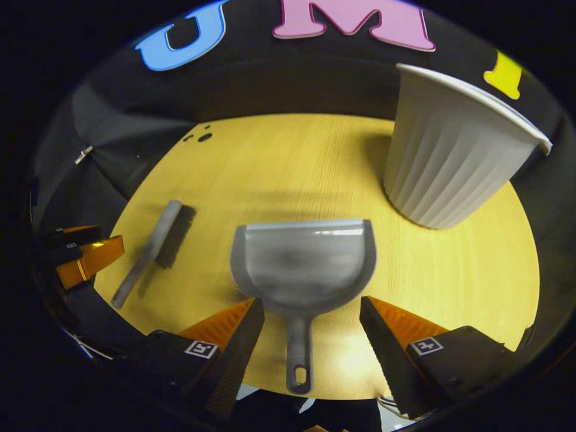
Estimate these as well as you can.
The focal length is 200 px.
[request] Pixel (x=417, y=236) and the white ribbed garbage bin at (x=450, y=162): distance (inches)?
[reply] 7.1
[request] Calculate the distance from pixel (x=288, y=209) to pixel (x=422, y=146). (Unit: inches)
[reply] 10.0
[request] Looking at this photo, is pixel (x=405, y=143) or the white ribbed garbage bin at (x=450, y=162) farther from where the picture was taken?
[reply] pixel (x=405, y=143)
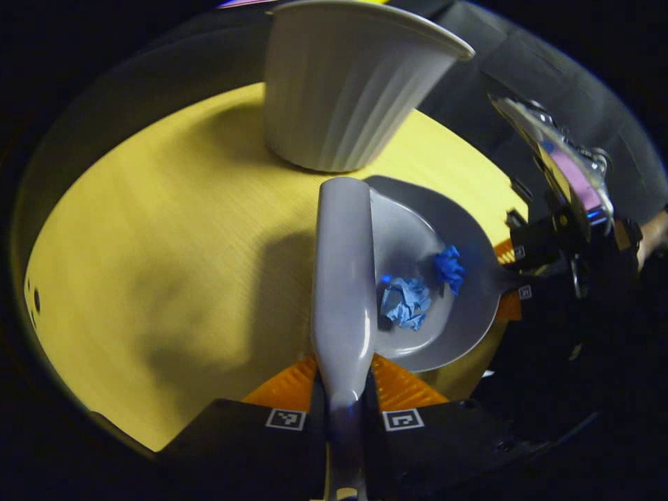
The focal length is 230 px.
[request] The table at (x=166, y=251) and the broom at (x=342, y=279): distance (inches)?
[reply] 8.0
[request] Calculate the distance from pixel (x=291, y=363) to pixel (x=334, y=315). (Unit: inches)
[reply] 4.6
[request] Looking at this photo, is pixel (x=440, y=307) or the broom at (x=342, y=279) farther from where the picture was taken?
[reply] pixel (x=440, y=307)
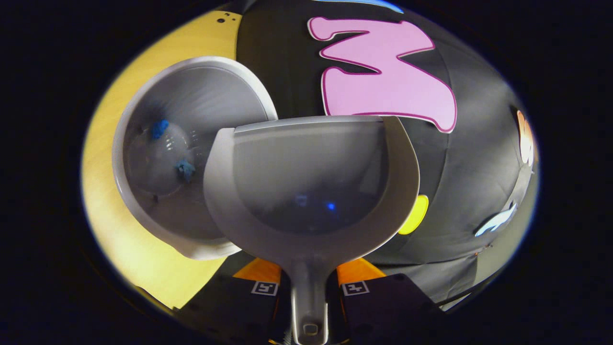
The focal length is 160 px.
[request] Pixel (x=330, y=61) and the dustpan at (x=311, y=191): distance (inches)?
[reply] 13.4
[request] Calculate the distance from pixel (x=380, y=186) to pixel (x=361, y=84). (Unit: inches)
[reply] 10.7
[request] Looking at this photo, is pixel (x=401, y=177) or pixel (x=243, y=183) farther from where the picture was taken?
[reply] pixel (x=243, y=183)
